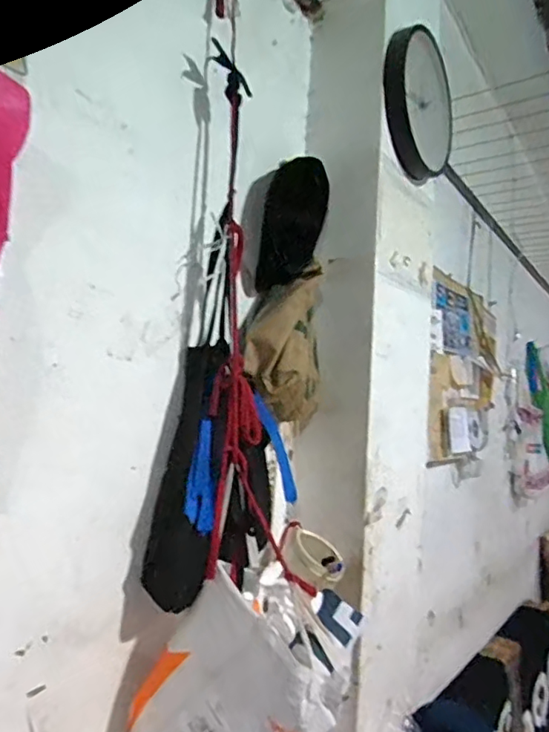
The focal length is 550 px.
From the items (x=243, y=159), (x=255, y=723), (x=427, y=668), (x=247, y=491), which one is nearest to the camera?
(x=255, y=723)

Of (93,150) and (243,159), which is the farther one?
(243,159)

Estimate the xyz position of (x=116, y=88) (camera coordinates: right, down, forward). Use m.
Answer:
(-0.219, -0.384, 0.763)

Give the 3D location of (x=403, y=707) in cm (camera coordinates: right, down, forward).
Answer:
(26.4, 69.6, 112.1)

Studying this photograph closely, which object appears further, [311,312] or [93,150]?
[311,312]

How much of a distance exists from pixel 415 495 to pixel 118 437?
0.737 metres

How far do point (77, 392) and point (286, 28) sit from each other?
2.783 feet

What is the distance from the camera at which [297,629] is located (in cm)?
74.5

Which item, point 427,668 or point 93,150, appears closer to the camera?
point 93,150

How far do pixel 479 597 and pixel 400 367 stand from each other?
1.445 meters

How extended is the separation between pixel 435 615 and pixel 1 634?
4.997 feet

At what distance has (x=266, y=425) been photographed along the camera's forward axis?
33.59 inches

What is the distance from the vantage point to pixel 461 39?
209.9 cm

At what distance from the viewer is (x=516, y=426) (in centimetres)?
266.5

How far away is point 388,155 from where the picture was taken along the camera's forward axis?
1097mm

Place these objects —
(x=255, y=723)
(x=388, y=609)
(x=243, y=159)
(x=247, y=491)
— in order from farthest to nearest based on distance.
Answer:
(x=388, y=609) > (x=243, y=159) > (x=247, y=491) > (x=255, y=723)

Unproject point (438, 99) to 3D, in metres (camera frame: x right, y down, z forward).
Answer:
(0.368, -0.597, 1.233)

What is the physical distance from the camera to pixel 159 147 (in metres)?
0.838

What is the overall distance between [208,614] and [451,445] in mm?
1280

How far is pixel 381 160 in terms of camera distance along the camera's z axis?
1.080m

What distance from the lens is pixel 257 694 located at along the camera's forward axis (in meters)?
0.688

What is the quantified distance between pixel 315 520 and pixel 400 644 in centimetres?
36.4

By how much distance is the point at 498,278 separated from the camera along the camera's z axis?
7.840ft
